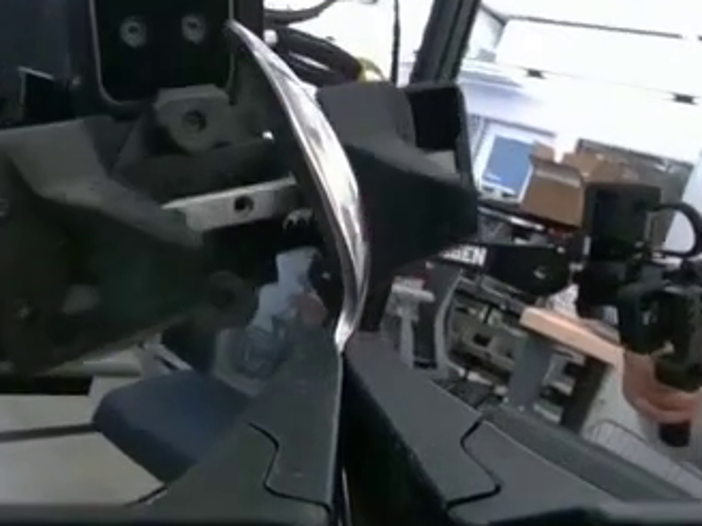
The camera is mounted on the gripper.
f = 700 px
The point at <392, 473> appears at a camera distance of 7.8 cm.
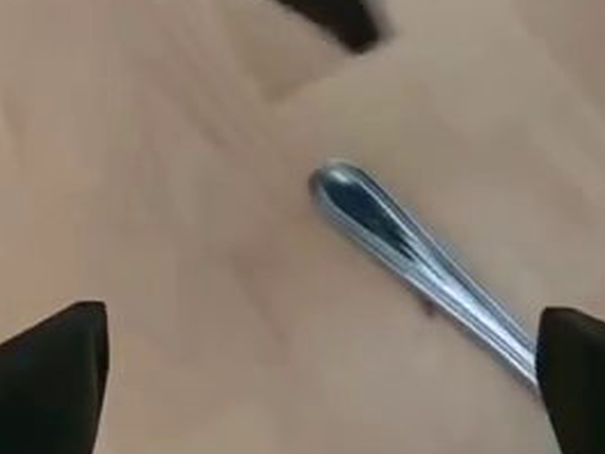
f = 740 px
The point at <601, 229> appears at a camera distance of 23.3 cm.
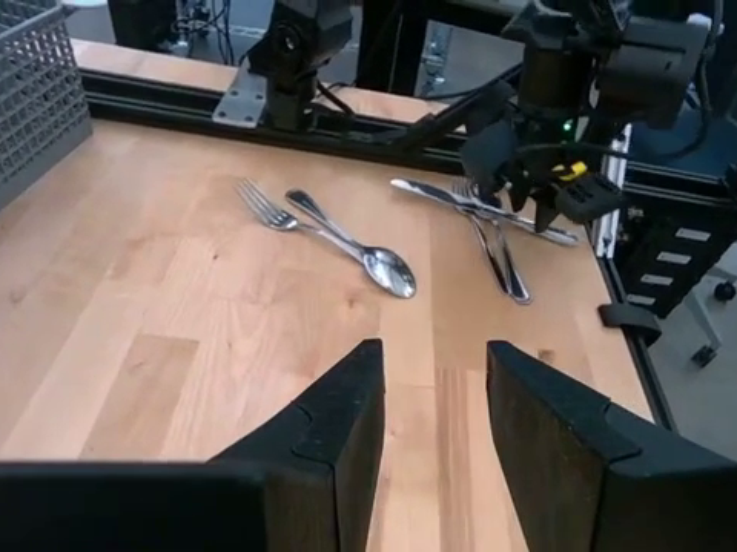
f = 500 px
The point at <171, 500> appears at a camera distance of 3.5 cm.
